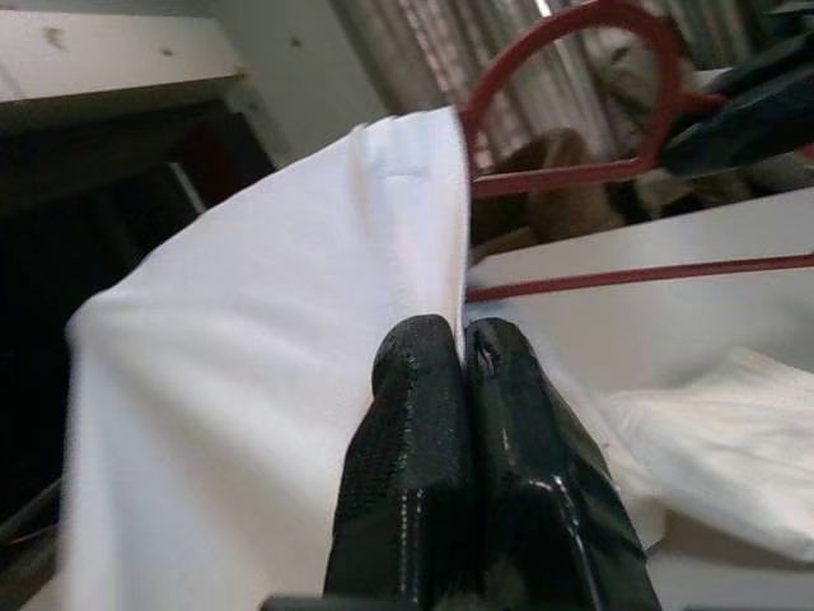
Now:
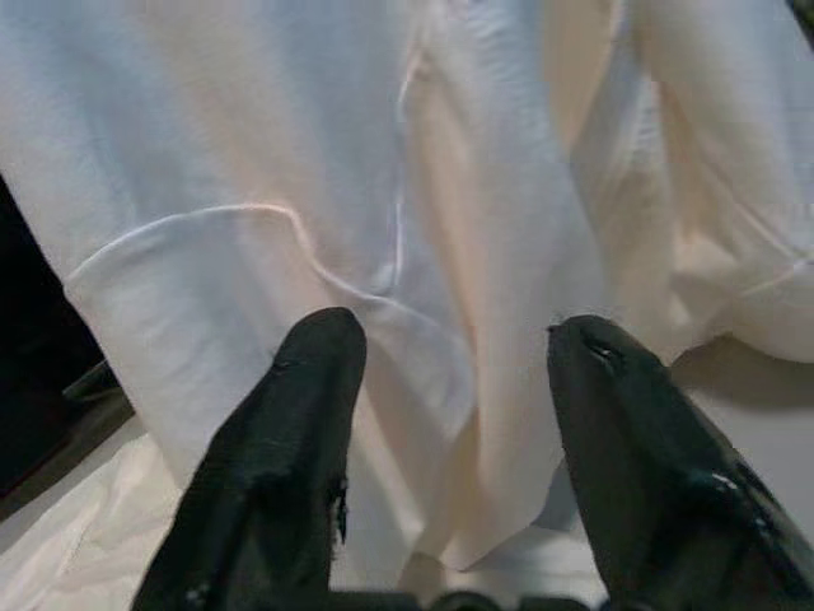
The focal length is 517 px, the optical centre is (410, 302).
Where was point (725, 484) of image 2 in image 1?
on the gripper
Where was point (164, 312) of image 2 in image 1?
out of view
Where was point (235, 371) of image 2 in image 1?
out of view
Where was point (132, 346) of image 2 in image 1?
out of view
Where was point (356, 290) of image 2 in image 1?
out of view
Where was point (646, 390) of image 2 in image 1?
on the gripper
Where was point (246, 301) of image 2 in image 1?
out of view
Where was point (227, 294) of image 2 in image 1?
out of view
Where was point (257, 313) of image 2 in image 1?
out of view
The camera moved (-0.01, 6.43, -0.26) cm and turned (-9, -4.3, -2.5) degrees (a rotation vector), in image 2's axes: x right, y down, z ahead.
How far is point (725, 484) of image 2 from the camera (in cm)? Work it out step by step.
In image 1: it moves with the camera, so can't triangulate
Estimated depth ≈ 5.8 cm
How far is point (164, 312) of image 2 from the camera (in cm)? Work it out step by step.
In image 1: out of view, so can't triangulate
Estimated depth ≈ 10.8 cm
